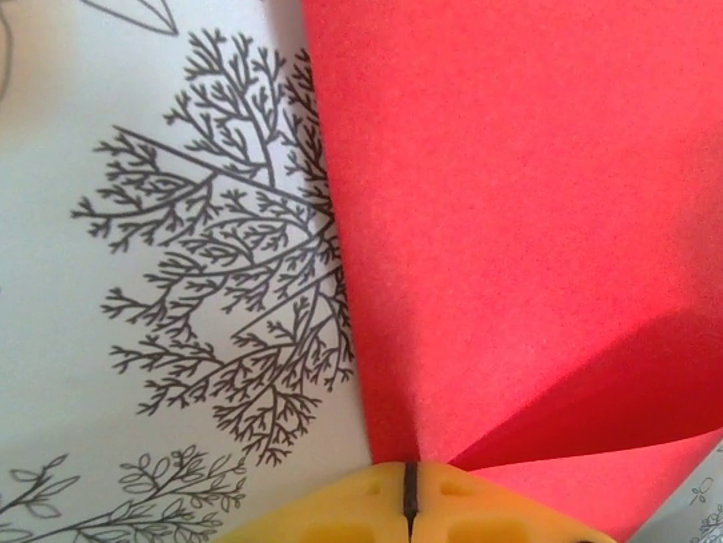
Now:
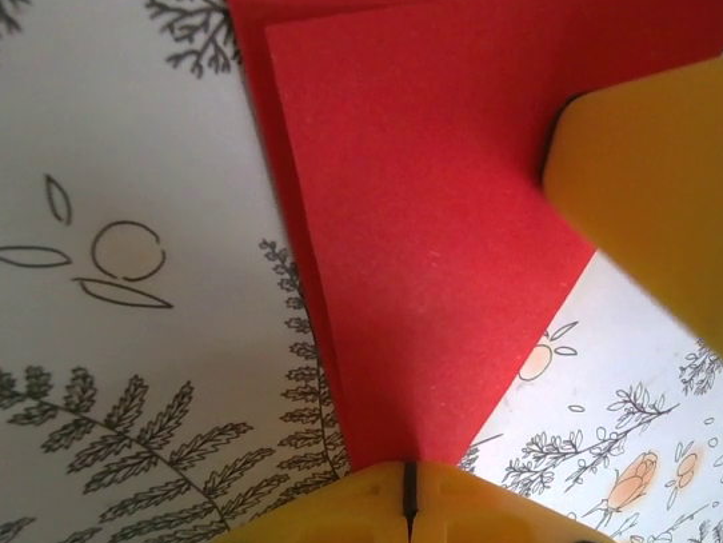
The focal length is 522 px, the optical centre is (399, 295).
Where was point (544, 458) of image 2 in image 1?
out of view
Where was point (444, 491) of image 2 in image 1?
on the gripper
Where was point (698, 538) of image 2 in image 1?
out of view
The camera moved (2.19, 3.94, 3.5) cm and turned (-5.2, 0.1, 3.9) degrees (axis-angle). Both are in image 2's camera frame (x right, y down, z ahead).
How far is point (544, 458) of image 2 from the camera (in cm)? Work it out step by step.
Same point in image 1: out of view, so can't triangulate
Depth ≈ 11.5 cm
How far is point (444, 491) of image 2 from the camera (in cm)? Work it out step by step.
Same point in image 1: it moves with the camera, so can't triangulate
Depth ≈ 7.8 cm
